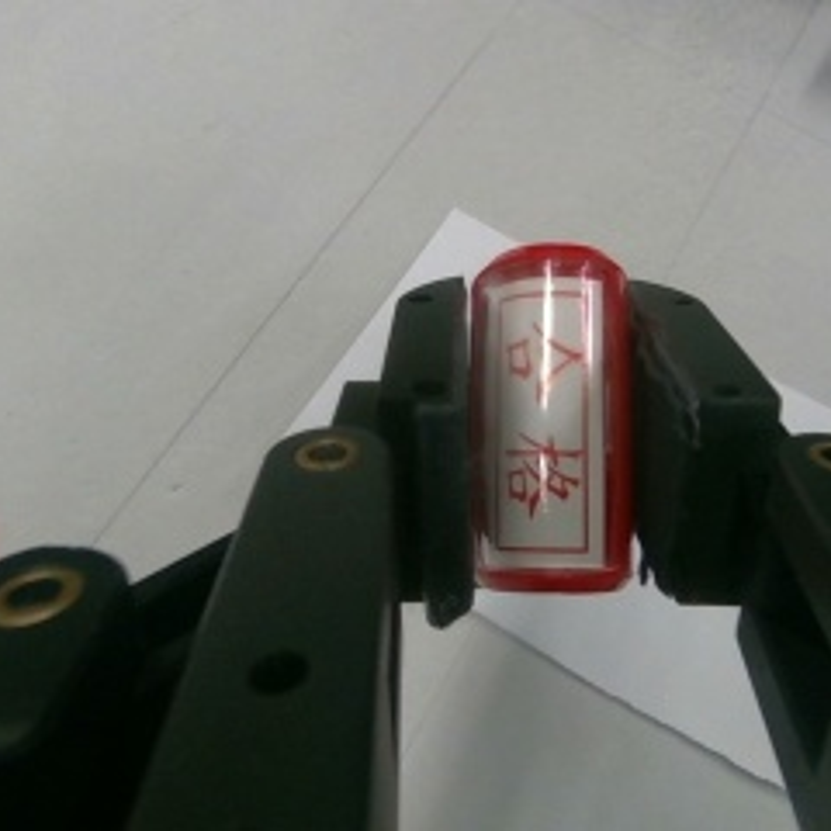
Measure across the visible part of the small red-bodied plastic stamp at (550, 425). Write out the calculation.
True size ~ 4.7 cm
Opposite edges: (550, 244), (550, 590)
Size in the image = 590 - 244 = 346 px
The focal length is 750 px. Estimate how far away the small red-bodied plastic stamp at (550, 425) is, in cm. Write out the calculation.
Distance from the camera = focal length * true size / size in the image = 750 * 4.7 / 346 = 10.2 cm
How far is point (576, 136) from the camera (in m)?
0.247
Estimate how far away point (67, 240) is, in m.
0.213
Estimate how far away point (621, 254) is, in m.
0.233
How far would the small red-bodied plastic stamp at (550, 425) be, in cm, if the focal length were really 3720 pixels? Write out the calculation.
Distance from the camera = focal length * true size / size in the image = 3720 * 4.7 / 346 = 50.5 cm
